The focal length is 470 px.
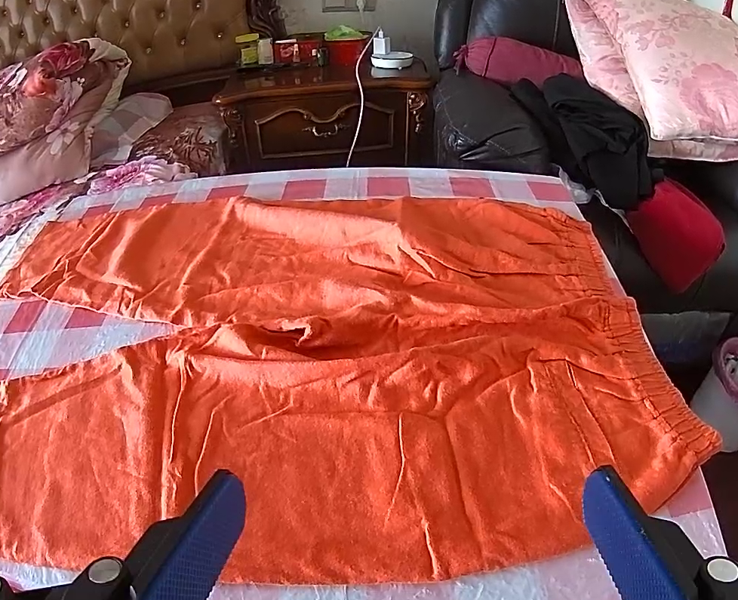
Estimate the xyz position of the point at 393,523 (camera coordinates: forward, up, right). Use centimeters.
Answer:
(24.9, -13.0, 1.2)

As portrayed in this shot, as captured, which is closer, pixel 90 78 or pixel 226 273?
pixel 226 273

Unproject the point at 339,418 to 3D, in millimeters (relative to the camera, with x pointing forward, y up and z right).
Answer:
(301, -78, -21)

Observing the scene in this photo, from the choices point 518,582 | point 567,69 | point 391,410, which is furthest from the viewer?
point 567,69

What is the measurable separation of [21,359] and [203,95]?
1.145 meters

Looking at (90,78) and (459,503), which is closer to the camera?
(459,503)

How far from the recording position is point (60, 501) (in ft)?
0.813

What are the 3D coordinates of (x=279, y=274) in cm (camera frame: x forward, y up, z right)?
(41.6, 2.4, -8.1)

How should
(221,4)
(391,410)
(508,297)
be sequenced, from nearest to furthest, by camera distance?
(391,410) < (508,297) < (221,4)

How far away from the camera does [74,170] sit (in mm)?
943

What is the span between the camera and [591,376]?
31.5cm

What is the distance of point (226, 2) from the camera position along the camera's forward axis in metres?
1.102

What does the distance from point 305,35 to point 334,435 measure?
4.153 ft

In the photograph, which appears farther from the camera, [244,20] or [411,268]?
[244,20]

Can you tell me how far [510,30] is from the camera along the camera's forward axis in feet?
3.144

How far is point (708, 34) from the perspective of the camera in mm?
661

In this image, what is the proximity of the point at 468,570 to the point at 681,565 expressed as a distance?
0.199 metres

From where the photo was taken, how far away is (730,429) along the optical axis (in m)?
0.770

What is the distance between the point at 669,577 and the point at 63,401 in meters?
0.396

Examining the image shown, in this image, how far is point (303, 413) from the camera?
1.004 ft

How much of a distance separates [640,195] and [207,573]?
2.746 feet

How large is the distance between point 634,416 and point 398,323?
192mm

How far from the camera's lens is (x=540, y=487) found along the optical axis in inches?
10.21
